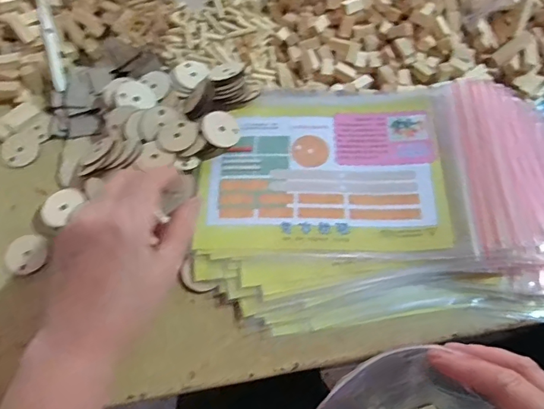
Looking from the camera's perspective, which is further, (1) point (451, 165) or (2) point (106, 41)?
(2) point (106, 41)

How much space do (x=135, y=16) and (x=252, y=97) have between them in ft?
0.563

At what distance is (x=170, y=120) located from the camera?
0.419 meters

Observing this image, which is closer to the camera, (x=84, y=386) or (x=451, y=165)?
(x=84, y=386)

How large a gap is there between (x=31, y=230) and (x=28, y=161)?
70 millimetres

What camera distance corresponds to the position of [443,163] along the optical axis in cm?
40.3

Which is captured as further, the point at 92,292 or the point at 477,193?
the point at 477,193

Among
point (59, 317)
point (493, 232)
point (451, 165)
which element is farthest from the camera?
point (451, 165)

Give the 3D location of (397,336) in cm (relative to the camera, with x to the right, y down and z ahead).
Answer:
(9.8, 10.3, 37.1)

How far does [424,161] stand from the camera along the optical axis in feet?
1.335

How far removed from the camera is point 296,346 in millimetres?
362

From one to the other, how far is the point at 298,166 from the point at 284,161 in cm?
1.4

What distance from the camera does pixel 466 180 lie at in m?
0.390

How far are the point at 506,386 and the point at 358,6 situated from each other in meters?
0.366

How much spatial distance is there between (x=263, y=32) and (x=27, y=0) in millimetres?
232

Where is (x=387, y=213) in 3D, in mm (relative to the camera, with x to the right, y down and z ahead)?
(96, 8, 392)

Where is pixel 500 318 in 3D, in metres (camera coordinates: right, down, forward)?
(0.181, 0.090, 0.375)

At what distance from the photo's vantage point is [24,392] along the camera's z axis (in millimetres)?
273

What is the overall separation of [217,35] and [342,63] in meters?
0.130

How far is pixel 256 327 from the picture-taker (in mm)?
366

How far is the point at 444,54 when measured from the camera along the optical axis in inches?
19.37

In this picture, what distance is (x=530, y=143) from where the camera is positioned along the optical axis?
41.0 cm

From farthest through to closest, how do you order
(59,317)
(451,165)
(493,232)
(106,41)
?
1. (106,41)
2. (451,165)
3. (493,232)
4. (59,317)
